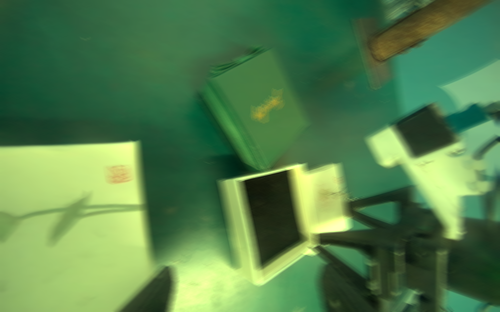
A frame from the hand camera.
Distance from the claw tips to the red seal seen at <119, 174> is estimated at 8.3 centimeters.
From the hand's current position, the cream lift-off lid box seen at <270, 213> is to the right.
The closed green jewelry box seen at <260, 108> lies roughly 11.5 centimeters from the fingertips.
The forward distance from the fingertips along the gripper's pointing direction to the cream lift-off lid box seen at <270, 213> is 7.3 centimeters.
